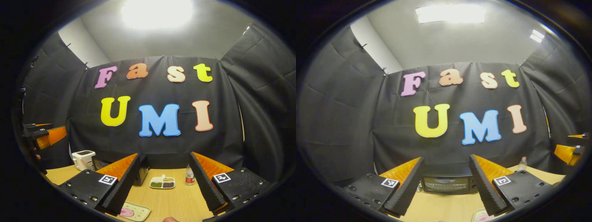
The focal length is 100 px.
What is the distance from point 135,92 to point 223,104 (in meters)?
0.816

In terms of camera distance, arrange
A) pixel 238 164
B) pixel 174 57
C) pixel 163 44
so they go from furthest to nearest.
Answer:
pixel 163 44, pixel 174 57, pixel 238 164

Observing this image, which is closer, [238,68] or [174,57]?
[238,68]

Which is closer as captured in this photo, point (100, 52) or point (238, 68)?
point (238, 68)

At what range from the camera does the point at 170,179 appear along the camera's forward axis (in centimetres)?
47.1

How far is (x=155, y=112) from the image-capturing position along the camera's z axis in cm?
79.9

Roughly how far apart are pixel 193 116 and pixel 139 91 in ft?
1.734

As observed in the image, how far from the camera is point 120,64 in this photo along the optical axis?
1.010 m

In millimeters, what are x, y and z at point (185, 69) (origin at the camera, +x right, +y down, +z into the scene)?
(368, -482, 867)

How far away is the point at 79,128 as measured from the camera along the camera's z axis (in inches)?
34.85

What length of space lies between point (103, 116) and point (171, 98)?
644 millimetres

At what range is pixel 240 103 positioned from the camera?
59.5cm

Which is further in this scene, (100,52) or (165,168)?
(100,52)

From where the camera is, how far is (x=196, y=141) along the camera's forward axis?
68.7cm

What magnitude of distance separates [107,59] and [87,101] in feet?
7.176

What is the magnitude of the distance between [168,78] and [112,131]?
740 mm

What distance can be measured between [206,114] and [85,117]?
3.839ft

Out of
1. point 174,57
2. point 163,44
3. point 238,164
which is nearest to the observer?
point 238,164

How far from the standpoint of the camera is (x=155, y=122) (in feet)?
2.564

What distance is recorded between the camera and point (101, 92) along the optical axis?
3.085 ft

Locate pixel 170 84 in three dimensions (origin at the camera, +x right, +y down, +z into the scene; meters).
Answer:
(0.198, -0.277, 0.846)

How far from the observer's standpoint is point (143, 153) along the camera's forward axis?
74.2 cm

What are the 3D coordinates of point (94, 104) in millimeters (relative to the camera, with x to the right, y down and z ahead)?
(-548, -72, 916)
